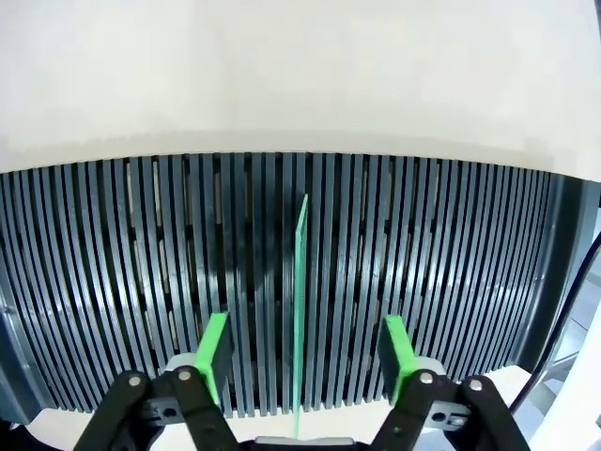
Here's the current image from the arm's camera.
How far is the ribbed rack @ <142, 244> from where the picture was taken, in m? Round it. Leave out the unit.
Answer: 0.17
How far is the surface at <424, 389> from where the picture was taken, in m? Round it. Leave out the unit.
Answer: 0.09
How far is the surface at <409, 190> from where the picture was taken, in m? Round it. Leave out the unit.
Answer: 0.19
How far is the surface at <338, 51> from where the picture was taken, in m? Round it. Leave out the unit.
Answer: 0.18
